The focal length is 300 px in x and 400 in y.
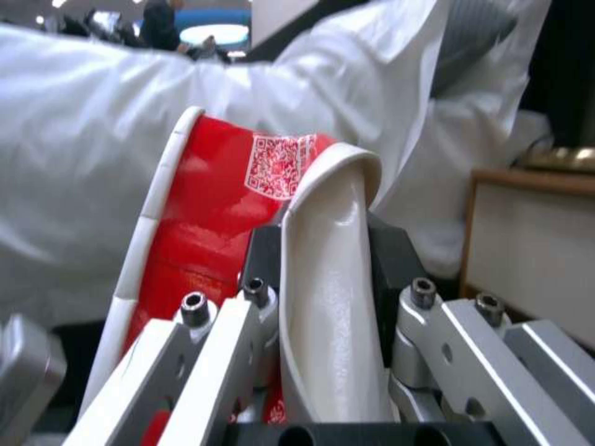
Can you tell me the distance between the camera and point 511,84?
609mm

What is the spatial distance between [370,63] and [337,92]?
2.14 inches

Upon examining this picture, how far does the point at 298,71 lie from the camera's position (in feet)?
1.483

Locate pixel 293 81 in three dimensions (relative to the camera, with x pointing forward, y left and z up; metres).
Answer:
(0.442, 0.004, 0.159)

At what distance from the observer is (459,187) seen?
578 millimetres

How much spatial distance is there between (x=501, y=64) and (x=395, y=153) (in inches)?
15.12

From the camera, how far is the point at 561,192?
424 millimetres

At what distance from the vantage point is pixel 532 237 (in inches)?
18.60

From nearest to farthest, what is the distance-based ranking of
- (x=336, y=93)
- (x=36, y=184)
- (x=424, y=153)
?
(x=36, y=184)
(x=336, y=93)
(x=424, y=153)

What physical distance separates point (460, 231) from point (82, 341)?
65.7cm

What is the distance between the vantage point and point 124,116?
357 mm

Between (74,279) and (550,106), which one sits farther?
(550,106)

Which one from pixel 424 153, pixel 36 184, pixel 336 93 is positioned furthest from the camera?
pixel 424 153

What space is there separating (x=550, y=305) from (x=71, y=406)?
70.4cm

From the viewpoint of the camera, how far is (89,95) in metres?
0.343

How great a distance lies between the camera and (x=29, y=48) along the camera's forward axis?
349 millimetres

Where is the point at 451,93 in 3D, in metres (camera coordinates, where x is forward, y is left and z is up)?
(0.614, -0.323, 0.205)

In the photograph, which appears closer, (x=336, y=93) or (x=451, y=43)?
(x=336, y=93)

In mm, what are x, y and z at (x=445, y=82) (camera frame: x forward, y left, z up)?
(606, -307, 220)

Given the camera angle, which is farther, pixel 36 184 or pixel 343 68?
pixel 343 68

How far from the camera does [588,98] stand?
622 millimetres

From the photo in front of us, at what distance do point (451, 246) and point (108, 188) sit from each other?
58.3cm

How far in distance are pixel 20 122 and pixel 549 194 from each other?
687mm
